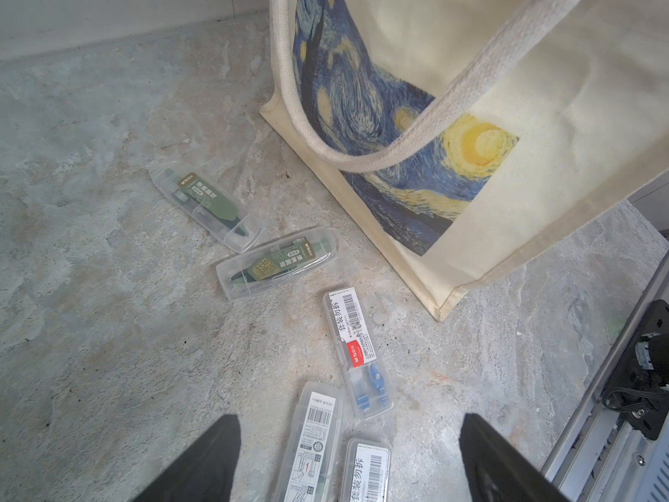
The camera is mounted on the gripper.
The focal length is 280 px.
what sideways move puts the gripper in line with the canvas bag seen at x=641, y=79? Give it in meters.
0.124 meters right
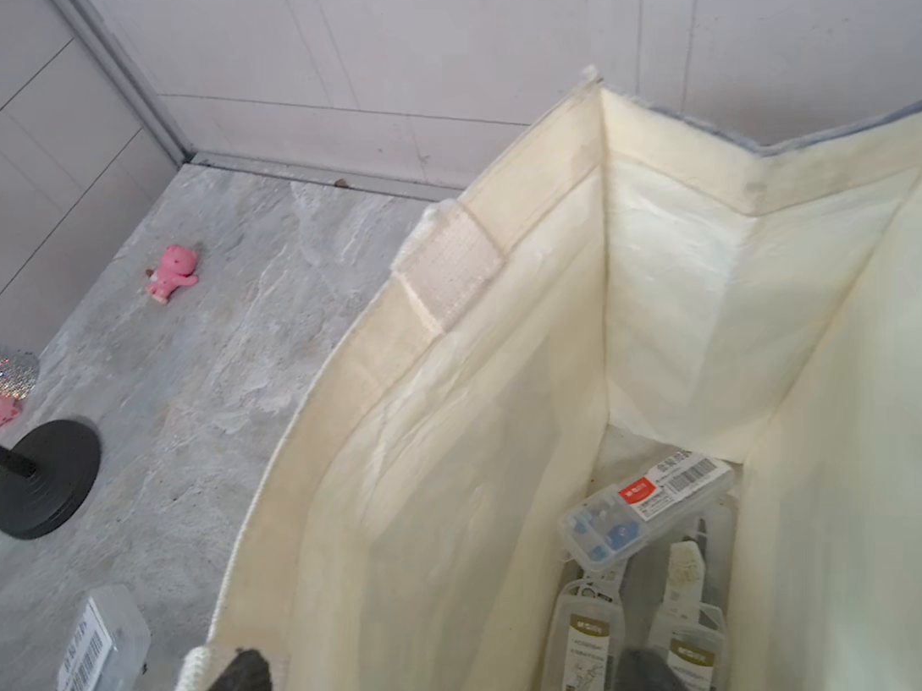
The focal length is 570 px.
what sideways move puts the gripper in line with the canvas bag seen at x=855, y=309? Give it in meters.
0.181 meters right
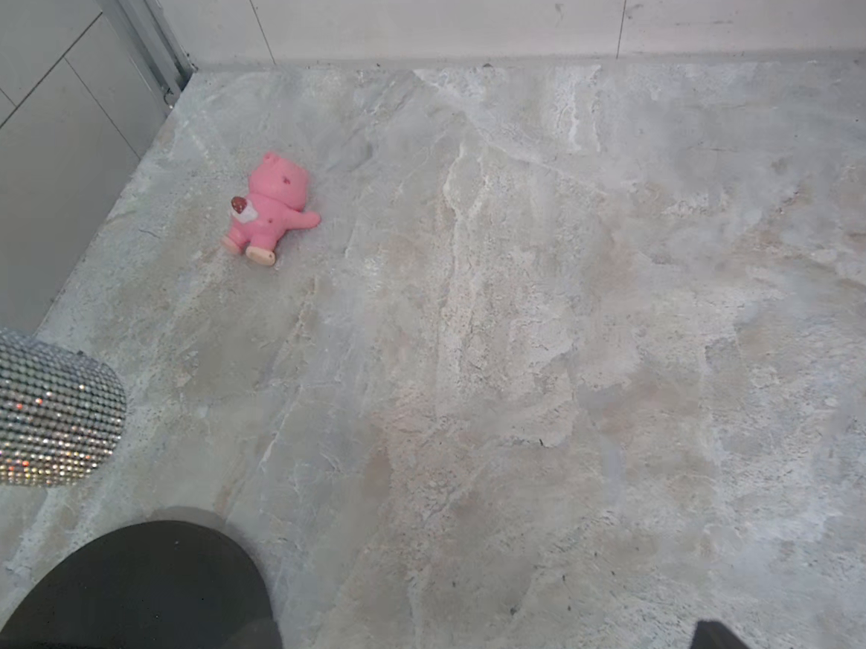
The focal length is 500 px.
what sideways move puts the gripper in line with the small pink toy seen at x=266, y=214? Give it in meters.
0.129 meters left
